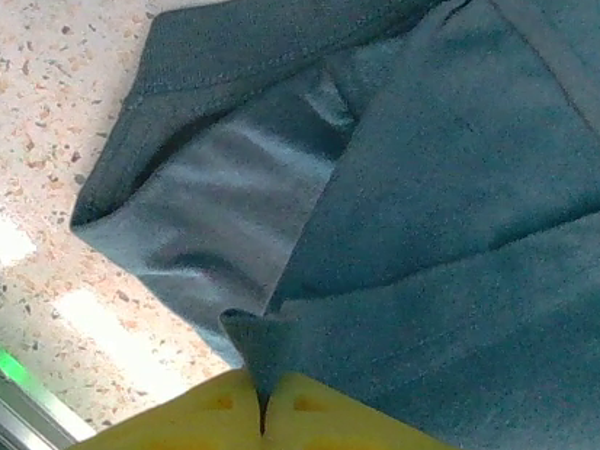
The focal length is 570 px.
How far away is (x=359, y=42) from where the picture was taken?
180 millimetres

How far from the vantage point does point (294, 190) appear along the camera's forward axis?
0.182m

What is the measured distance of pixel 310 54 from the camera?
180 mm

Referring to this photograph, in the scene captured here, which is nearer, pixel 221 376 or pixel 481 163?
pixel 221 376

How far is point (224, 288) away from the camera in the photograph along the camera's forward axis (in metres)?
0.182

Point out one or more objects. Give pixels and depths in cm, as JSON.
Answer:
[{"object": "t-shirt", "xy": [490, 214], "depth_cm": 17.8}]

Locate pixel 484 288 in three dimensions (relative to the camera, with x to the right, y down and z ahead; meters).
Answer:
(0.053, 0.018, 0.170)

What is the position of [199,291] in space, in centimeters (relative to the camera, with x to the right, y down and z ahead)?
(-3.2, 2.1, 18.1)

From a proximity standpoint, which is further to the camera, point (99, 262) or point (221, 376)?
point (99, 262)

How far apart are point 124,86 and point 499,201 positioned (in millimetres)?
122

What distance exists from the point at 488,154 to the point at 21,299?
0.514ft

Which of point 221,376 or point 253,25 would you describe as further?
point 253,25

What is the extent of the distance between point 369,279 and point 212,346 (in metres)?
0.060

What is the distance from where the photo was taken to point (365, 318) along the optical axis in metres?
0.161

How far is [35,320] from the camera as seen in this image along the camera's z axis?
182 millimetres

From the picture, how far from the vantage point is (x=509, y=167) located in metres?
0.180

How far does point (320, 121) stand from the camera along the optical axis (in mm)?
175

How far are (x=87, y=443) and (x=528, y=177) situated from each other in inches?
6.06
